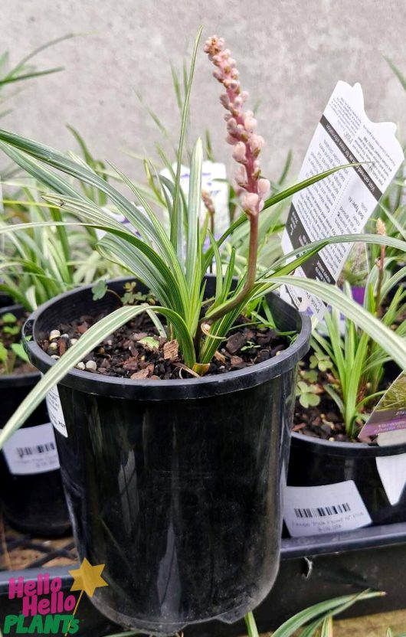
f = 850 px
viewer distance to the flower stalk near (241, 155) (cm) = 37.7
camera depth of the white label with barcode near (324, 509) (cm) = 57.8
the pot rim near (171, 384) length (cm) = 13.6
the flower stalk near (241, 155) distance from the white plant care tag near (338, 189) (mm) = 129
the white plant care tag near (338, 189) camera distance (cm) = 49.1
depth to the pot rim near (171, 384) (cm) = 43.1
